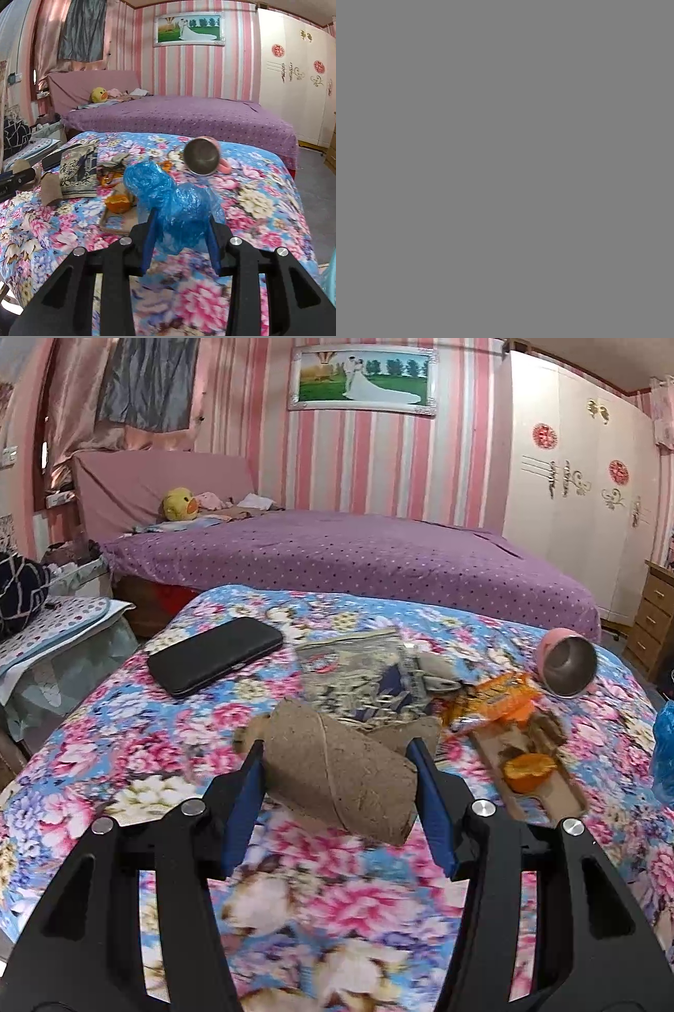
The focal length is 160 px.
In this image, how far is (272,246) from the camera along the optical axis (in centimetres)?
15.7

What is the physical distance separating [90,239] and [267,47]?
8.575ft

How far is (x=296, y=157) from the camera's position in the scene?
771mm

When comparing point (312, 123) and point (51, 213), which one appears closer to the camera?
point (51, 213)

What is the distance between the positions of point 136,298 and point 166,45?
329.6cm

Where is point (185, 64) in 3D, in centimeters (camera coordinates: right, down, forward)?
(27.9, -189.4, 245.1)

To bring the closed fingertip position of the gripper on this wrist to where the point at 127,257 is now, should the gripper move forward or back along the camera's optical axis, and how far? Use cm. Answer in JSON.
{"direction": "back", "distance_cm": 6.2}

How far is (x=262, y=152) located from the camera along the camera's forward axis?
385mm

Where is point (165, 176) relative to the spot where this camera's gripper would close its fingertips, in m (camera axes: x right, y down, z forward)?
(-0.013, -0.031, 0.008)

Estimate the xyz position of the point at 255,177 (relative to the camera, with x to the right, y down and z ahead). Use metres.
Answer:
(0.176, 0.020, 0.290)

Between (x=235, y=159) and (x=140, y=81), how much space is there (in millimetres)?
3134

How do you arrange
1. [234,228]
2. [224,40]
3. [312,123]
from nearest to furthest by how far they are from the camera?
[234,228], [312,123], [224,40]

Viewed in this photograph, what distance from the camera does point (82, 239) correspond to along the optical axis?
7.32 inches

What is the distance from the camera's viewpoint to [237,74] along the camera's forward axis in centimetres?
224.5

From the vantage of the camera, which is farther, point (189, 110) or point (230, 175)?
point (189, 110)

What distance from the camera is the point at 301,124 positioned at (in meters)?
1.713

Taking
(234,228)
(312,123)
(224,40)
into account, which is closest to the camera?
(234,228)

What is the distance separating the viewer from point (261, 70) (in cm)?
161.6

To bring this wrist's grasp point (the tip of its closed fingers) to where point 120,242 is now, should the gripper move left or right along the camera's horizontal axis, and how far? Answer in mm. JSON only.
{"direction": "left", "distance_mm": 36}

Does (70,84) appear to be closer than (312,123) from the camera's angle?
Yes

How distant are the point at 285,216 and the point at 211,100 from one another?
1949mm

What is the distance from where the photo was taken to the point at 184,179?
0.308 m

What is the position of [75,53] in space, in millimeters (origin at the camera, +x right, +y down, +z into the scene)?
(-1141, -1375, 1301)

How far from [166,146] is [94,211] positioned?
0.265 meters

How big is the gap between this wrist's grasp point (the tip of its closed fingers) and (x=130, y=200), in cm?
12.1

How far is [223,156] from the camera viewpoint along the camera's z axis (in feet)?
1.241

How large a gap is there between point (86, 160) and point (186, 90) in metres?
2.840
